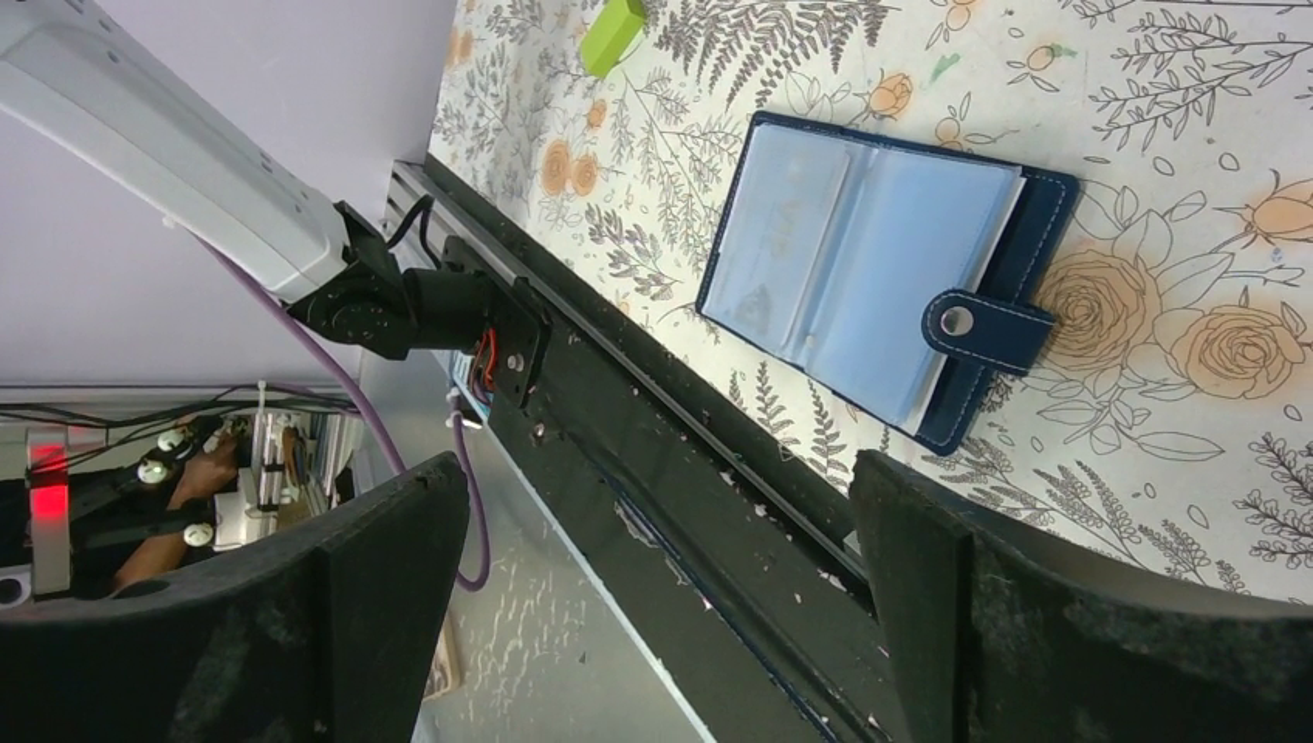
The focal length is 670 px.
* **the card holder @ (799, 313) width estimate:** 4.0 inches
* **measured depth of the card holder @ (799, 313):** 11.4 inches
